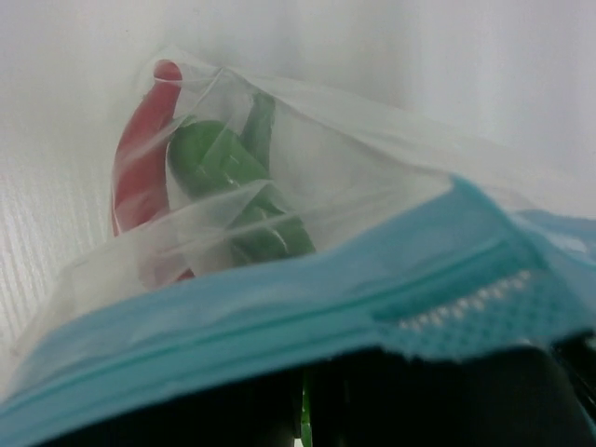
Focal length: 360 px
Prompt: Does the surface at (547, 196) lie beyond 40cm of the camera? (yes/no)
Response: No.

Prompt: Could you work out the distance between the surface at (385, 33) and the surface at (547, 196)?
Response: 15.5cm.

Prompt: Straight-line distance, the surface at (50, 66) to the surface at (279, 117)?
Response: 10.8cm.

